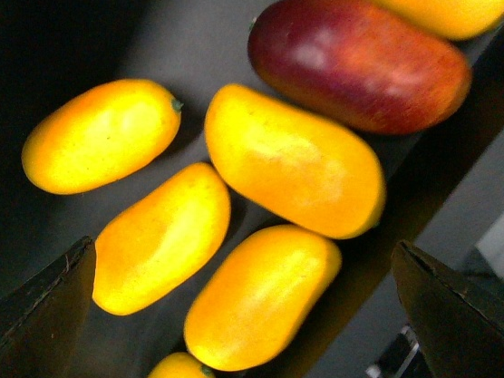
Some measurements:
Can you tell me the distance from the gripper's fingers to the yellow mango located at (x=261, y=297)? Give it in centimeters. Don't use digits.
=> Thirteen centimetres.
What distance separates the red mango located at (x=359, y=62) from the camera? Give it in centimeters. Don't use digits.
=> Seventeen centimetres.
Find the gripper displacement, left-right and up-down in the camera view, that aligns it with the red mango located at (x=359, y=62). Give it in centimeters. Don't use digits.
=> Right: six centimetres, then up: three centimetres.
